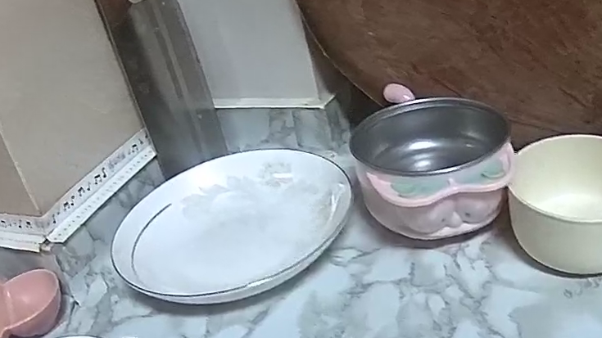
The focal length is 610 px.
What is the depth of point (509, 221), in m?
0.477
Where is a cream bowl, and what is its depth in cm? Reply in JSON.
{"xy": [583, 195], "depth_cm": 46.6}
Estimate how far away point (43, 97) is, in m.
0.456
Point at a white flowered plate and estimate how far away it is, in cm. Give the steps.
Location: (237, 224)
Edge pixels: (113, 261), (352, 193)
Apparent span = √((352 − 113)² + (261 − 193)²) = 248 px
Physical span ≈ 20.9 cm
Depth = focal length × physical span / apparent span = 610 × 20.9 / 248 = 51.4 cm
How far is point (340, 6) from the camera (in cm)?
51.6
